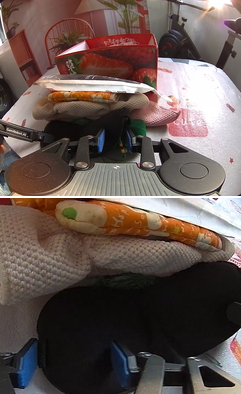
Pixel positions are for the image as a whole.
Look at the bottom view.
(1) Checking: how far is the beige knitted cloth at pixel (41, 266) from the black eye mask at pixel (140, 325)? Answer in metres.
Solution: That's roughly 0.102 m.
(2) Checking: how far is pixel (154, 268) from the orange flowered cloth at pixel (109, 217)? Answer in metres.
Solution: That's roughly 0.060 m.
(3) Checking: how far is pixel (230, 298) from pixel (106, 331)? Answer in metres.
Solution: That's roughly 0.131 m.
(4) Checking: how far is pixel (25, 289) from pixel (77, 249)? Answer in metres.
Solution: That's roughly 0.049 m.
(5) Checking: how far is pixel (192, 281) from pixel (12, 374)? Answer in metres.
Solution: That's roughly 0.175 m.
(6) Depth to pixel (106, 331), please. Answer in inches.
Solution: Around 6.8 in.
